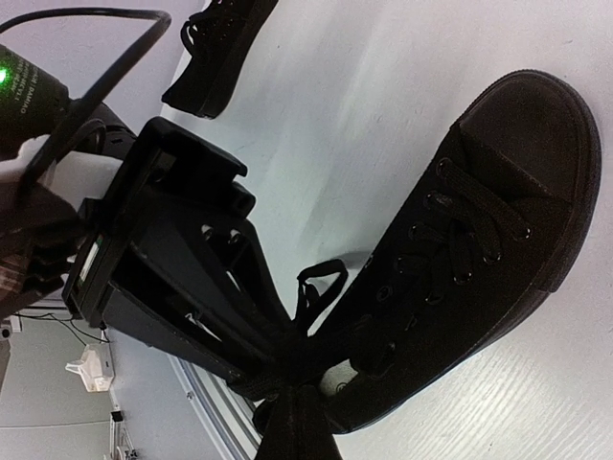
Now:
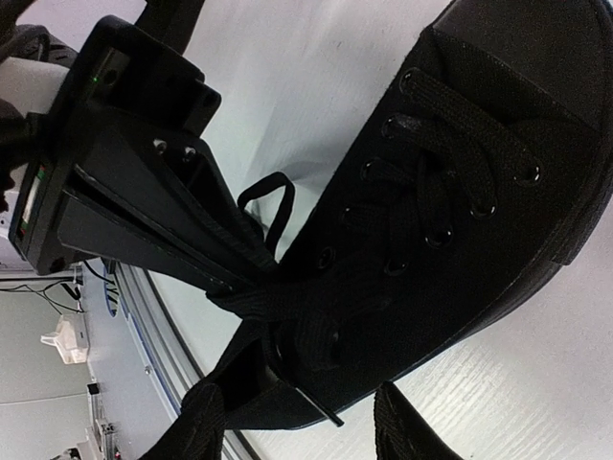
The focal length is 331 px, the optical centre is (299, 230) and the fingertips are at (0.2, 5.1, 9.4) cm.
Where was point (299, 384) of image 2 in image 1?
[357, 390]
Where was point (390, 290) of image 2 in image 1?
[429, 315]
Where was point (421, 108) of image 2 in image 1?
[452, 190]
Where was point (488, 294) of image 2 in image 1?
[496, 315]
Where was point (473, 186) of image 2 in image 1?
[486, 243]
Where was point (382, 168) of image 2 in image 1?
[425, 231]
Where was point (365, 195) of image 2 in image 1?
[412, 249]
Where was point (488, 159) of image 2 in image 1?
[496, 225]
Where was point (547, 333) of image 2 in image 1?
[542, 343]
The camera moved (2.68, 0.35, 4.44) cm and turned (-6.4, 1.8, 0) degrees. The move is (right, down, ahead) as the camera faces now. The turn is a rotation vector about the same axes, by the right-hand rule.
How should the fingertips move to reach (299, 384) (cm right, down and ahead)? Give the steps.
Match in image 1: (357, 390)
Lens distortion: too large to triangulate
Depth by eye: about 11.5 cm
Right of the camera: about 0.0 cm
Down from the camera: about 5.8 cm
From the fingertips = (right, down, depth) - fingertips = (0.0, 5.8, 11.5) - (0.2, 5.1, 9.4) = (-0.2, 0.7, 2.1) cm
Would the fingertips close on that exact spot? no
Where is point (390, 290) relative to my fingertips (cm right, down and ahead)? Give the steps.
Match in image 1: (429, 315)
Lens distortion: too large to triangulate
Depth by eye: about 9.8 cm
Right of the camera: about 2.8 cm
Down from the camera: about 1.9 cm
From the fingertips = (right, down, depth) - fingertips = (2.8, 1.9, 9.8) - (0.2, 5.1, 9.4) = (2.6, -3.2, 0.4) cm
Would the fingertips close on that exact spot? no
